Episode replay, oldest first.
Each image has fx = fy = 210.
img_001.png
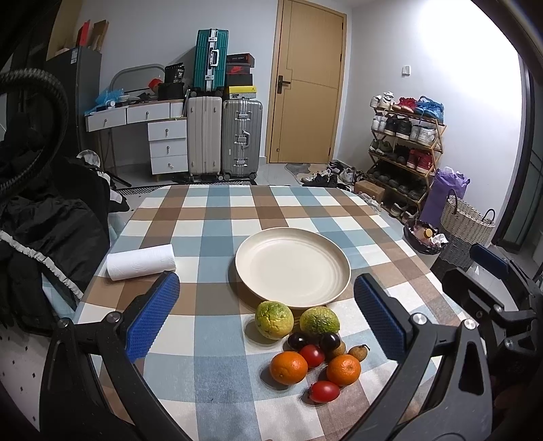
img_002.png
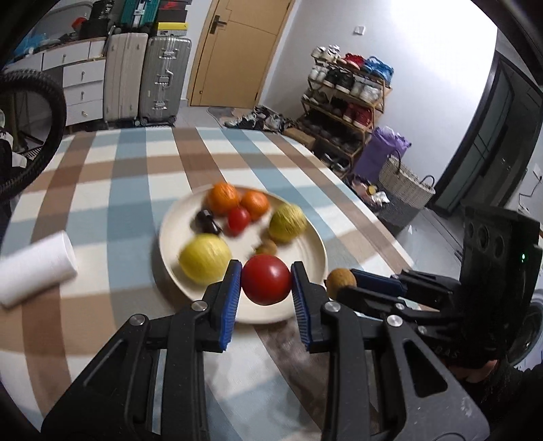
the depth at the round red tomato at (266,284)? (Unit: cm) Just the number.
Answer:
11.7
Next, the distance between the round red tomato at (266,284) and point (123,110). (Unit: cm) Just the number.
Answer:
195.6
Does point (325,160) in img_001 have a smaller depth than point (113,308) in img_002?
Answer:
No.
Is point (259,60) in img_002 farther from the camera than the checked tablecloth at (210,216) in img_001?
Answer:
Yes.
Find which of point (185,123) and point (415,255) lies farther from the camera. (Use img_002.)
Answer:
point (185,123)
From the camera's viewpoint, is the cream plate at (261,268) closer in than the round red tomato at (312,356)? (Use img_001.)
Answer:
No.
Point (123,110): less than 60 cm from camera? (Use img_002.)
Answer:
No.
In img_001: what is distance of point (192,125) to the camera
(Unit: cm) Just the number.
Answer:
178.9
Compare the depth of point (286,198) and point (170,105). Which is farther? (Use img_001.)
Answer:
point (170,105)
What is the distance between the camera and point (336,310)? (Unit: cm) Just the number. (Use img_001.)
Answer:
32.2
